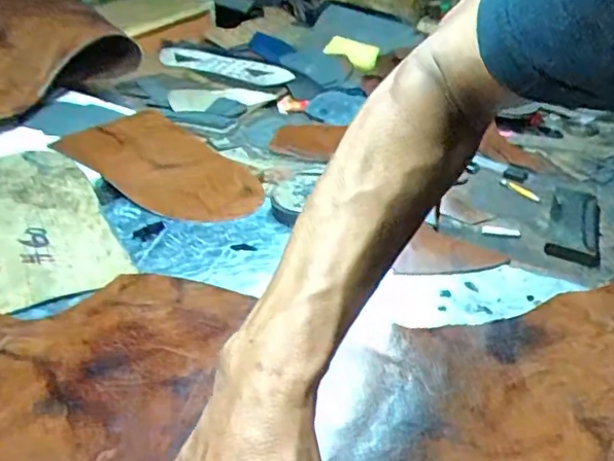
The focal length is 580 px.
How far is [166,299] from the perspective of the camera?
537mm

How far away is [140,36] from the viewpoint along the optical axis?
1121mm

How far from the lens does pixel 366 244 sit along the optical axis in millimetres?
313

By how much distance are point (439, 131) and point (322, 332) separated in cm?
13.3

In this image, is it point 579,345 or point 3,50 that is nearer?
point 579,345

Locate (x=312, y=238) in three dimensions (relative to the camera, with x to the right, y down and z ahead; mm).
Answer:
(3, 4, 323)

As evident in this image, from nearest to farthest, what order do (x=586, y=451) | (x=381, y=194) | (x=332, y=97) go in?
(x=381, y=194) → (x=586, y=451) → (x=332, y=97)

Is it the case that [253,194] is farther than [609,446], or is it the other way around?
[253,194]

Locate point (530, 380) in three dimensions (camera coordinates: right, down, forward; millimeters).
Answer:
(175, 117, 455)

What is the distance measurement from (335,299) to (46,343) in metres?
0.304

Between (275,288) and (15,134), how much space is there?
0.579 m

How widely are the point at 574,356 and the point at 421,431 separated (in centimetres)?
14.8

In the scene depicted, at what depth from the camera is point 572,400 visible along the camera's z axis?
43.7 centimetres

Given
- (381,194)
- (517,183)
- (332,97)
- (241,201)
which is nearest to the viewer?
(381,194)

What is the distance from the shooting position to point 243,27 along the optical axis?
1293mm

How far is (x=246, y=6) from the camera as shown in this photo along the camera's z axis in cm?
138.4

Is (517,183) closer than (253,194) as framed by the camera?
No

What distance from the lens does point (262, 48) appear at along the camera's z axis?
3.934 ft

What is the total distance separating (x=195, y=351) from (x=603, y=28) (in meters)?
0.372

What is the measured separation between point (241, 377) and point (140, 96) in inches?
30.84

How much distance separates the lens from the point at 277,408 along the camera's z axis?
27.4 centimetres

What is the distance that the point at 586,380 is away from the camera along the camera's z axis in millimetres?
451

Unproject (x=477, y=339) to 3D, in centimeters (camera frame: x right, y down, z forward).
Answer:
(14.5, 9.2, 49.5)
